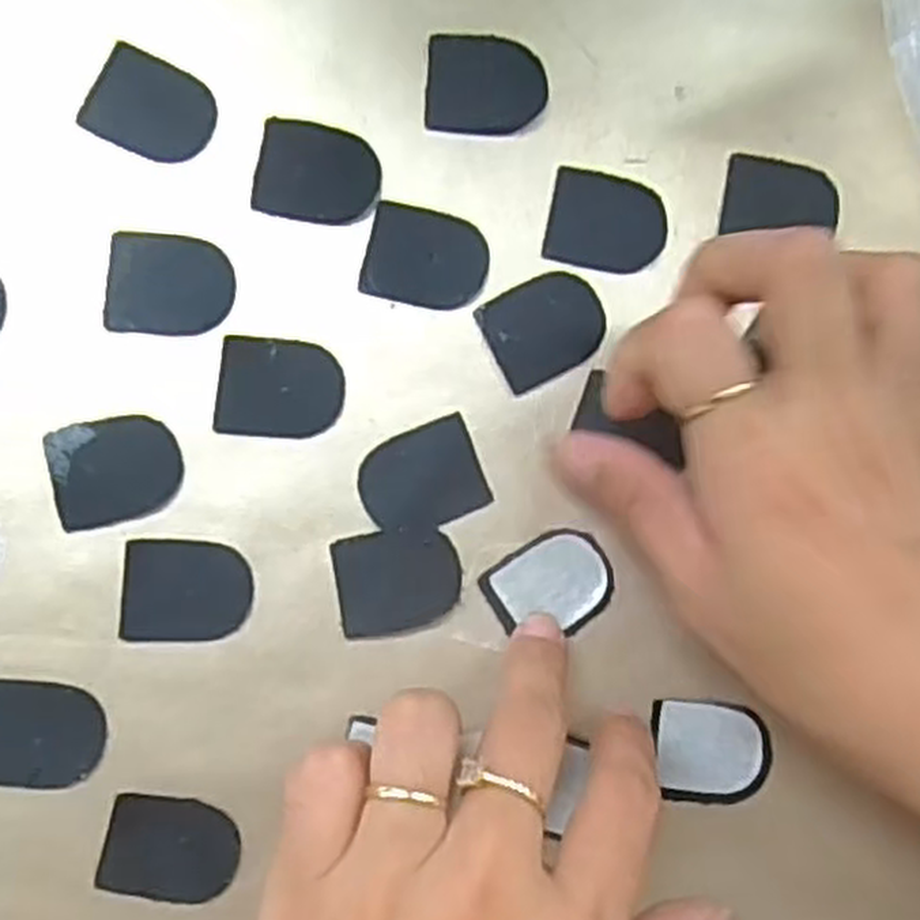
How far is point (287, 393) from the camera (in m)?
0.269
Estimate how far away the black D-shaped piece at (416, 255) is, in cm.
27.7
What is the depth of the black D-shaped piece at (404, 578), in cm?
27.1
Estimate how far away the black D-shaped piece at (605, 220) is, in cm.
28.2
